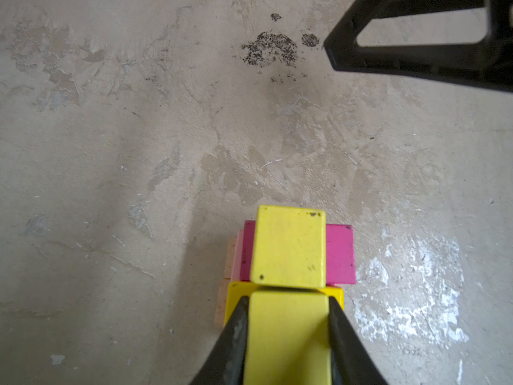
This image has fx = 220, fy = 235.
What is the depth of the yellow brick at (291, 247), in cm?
9.0
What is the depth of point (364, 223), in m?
0.170
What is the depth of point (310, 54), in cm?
22.8
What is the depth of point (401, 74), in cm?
9.7
